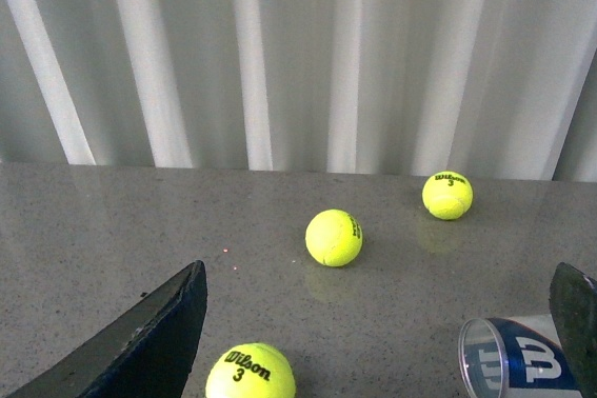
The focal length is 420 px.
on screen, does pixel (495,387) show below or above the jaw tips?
below
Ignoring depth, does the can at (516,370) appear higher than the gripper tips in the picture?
no
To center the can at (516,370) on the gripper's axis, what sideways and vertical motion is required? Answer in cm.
right 11.7 centimetres; down 18.4 centimetres
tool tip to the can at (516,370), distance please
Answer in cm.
24.5 centimetres
